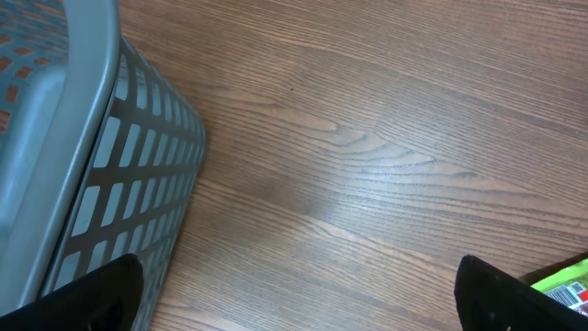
To line the gripper up with the crinkled packet at (564, 286), it should move 326 millimetres right and 216 millimetres down.
Lining my fingers up with the basket at (90, 206) takes a sideways move of 110 millimetres left.
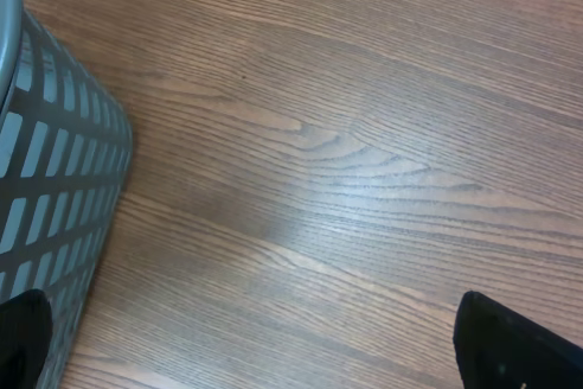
To line the gripper up with the grey slatted basket at (18, 132), it should move 97 millimetres left and 18 millimetres up.
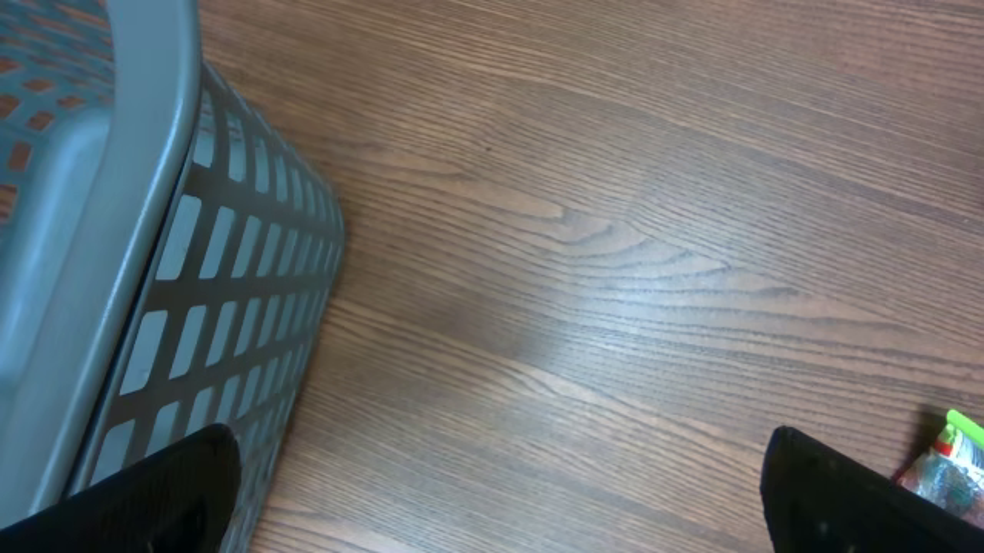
To line the gripper up with the grey slatted basket at (172, 208), it should move 88 millimetres left and 29 millimetres up.
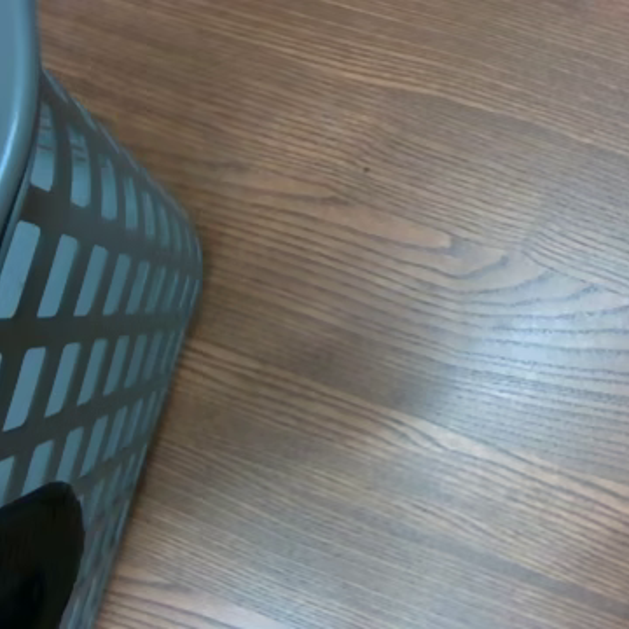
To line the gripper up with the basket at (7, 245), it should move 89 millimetres left and 27 millimetres up.
